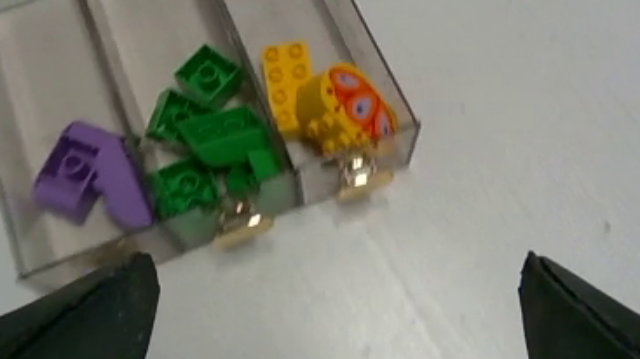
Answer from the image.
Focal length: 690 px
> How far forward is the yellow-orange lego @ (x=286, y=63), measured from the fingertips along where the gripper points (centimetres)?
About 27.9 cm
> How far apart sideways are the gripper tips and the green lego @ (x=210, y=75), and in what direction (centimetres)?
10.2 cm left
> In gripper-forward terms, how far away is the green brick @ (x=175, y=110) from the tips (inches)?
About 9.5 in
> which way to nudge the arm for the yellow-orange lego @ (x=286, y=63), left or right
Left
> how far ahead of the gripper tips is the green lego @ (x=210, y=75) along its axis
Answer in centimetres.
About 27.3 cm
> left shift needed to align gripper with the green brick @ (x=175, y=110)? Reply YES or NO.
YES
